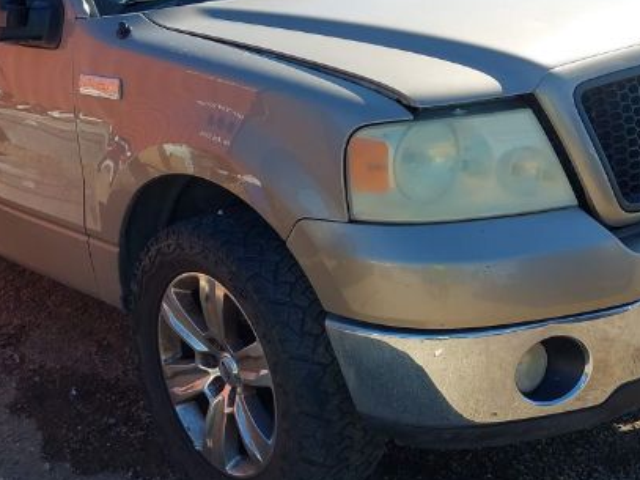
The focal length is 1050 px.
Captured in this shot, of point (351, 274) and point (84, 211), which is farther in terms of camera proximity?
point (84, 211)

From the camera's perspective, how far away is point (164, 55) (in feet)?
9.73

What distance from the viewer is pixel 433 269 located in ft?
7.77

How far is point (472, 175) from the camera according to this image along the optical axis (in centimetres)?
245

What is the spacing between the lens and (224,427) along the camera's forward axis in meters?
2.97

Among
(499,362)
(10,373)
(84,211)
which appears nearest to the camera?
(499,362)

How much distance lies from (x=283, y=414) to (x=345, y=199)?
0.60 meters

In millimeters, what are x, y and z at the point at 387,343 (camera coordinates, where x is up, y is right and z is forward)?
(-241, 156, 2456)

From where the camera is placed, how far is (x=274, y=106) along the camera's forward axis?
2600 mm

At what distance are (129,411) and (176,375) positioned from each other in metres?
0.80

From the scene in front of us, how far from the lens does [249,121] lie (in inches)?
105

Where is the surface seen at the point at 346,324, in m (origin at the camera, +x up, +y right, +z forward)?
(-0.20, 0.06, 2.51)

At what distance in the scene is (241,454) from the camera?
2.97m

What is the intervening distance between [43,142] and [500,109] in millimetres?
1710

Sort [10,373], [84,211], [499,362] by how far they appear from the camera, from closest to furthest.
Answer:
1. [499,362]
2. [84,211]
3. [10,373]

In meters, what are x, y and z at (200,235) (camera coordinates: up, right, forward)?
(0.01, -0.32, 2.80)

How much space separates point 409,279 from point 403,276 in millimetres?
16

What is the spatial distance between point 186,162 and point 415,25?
2.37 feet

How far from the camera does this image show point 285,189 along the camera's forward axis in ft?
8.40

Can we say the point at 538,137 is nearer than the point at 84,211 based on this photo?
Yes

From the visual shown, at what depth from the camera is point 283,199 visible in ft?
8.42

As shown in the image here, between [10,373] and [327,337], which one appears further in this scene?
[10,373]

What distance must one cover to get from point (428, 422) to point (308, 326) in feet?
1.23
